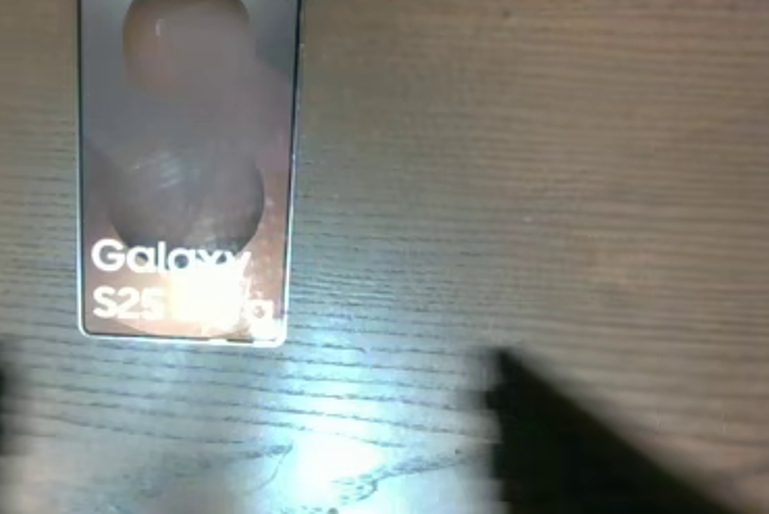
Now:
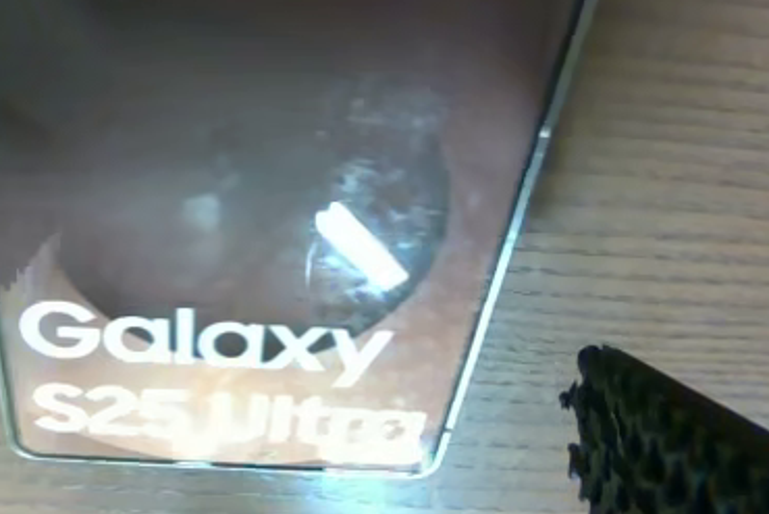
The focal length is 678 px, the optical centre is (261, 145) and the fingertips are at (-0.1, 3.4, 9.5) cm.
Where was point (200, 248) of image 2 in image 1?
[167, 212]
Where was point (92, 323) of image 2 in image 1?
[122, 251]
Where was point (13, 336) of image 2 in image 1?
[88, 258]
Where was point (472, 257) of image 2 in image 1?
[277, 212]
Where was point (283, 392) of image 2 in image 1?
[206, 289]
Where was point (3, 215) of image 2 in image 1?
[90, 191]
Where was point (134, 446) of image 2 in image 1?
[137, 325]
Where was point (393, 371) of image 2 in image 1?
[254, 275]
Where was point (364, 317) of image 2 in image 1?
[237, 244]
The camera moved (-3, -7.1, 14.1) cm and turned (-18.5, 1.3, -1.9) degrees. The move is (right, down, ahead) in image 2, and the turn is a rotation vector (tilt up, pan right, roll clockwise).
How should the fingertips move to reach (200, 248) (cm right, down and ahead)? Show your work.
Same point in image 1: (167, 212)
Lens distortion: small
Corrected for the turn = (167, 212) rotated by (18.5, -1.3, 1.9) degrees = (150, -13)
Shift in y = -13 − 248 = -261 px
Pixels from centre = -13 − 145 = -158 px
Depth = (focal length × move down − pixels from centre × move ahead) ÷ shift = (678 × (-7.1) − (-158) × 14.1) ÷ (-261) = (-4813.8 − (-2227.8)) ÷ (-261) = -2586 ÷ (-261) = 9.9 cm
Right of the camera = (x − centre x) × depth ÷ focal length = (200 − 261) × 9.9 ÷ 678 = -0.9 cm
Down from the camera = (y − centre y) × depth ÷ focal length = (248 − 145) × 9.9 ÷ 678 = 1.5 cm
Offset = (right, down, depth) − fingertips = (-0.9, 1.5, 9.9) − (-0.1, 3.4, 9.5) = (-0.8, -1.9, 0.4) cm
Between the fingers? maybe
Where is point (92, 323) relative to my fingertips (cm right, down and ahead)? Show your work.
Same point in image 1: (122, 251)
Lens distortion: small
Corrected for the turn = (122, 251) rotated by (18.5, -1.3, 1.9) degrees = (106, 25)
Shift in y = 25 − 323 = -298 px
Pixels from centre = 25 − 145 = -120 px
Depth = (focal length × move down − pixels from centre × move ahead) ÷ shift = (678 × (-7.1) − (-120) × 14.1) ÷ (-298) = (-4813.8 − (-1692)) ÷ (-298) = -3121.8 ÷ (-298) = 10.5 cm
Right of the camera = (x − centre x) × depth ÷ focal length = (92 − 261) × 10.5 ÷ 678 = -2.6 cm
Down from the camera = (y − centre y) × depth ÷ focal length = (323 − 145) × 10.5 ÷ 678 = 2.8 cm
Offset = (right, down, depth) − fingertips = (-2.6, 2.8, 10.5) − (-0.1, 3.4, 9.5) = (-2.5, -0.6, 1.0) cm
Between the fingers? maybe
